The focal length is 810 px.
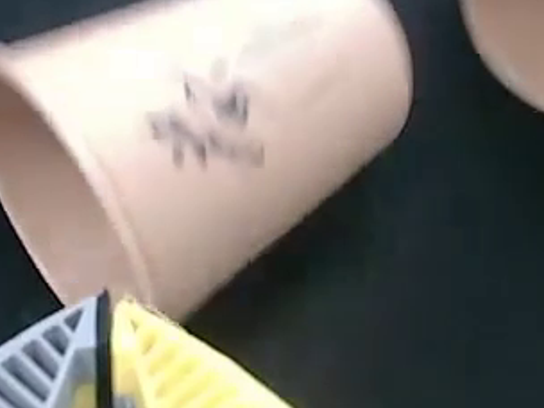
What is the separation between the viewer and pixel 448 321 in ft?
0.778

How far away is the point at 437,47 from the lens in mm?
262

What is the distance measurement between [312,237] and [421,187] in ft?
0.120

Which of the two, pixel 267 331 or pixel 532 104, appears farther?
pixel 532 104

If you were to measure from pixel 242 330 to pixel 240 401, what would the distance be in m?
0.117

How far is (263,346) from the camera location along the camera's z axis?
0.735ft

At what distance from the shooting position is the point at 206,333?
0.726ft

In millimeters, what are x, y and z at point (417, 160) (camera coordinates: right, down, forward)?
(42, -13, 250)

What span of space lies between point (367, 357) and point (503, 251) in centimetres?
5.2

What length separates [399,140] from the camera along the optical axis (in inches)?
9.86

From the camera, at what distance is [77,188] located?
0.207 meters

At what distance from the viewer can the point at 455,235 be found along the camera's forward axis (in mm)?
245

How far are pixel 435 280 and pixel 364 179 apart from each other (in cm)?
3.4

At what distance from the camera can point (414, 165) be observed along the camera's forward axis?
0.249 metres

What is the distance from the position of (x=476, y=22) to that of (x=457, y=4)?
0.055ft

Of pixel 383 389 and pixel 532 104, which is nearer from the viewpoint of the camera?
pixel 383 389

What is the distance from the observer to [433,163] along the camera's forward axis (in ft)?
0.821

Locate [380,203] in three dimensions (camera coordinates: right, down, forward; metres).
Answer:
(0.031, 0.000, 0.243)

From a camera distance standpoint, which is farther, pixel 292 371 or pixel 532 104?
pixel 532 104

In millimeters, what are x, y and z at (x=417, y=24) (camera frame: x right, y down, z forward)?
(45, -56, 263)

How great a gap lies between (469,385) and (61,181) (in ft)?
0.403
